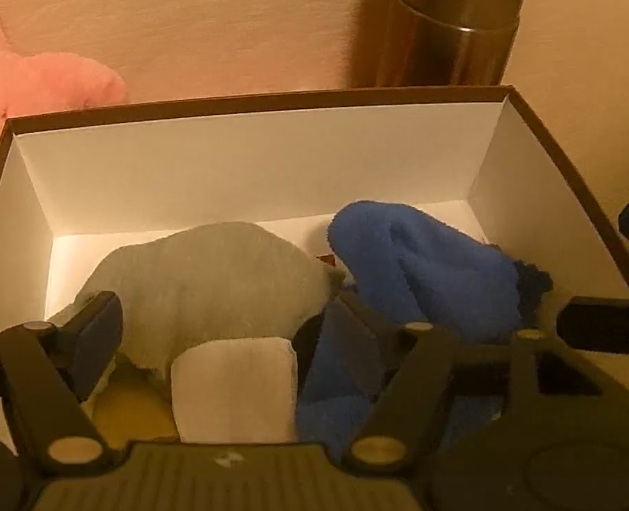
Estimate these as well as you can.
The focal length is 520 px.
> camera to the blue cloth near (435, 270) longer than camera to the brown metal flask near (448, 5)?
No.
> Camera-to-grey soft toy near (215, 277) range, in m?
The depth is 0.320m.
> What's the range from the camera to pixel (256, 52), in m?
Estimated at 0.445m.
> What's the distance from my viewpoint to the open box near (242, 153), in m?
Approximately 0.330m.
